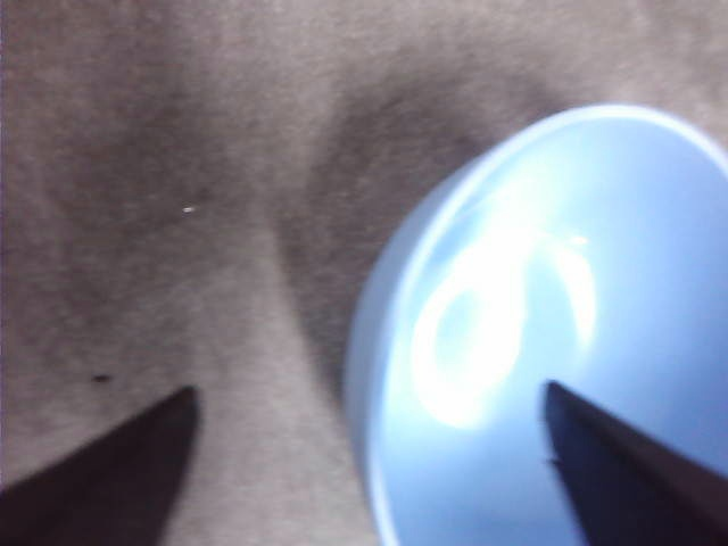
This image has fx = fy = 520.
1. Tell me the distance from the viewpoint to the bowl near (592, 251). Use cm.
17.1cm
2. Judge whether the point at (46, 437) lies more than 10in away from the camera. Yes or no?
no
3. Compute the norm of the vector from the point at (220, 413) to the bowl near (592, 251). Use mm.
126mm
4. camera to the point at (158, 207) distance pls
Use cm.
13.3cm
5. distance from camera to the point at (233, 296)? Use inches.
5.6in
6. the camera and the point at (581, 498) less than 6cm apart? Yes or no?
no
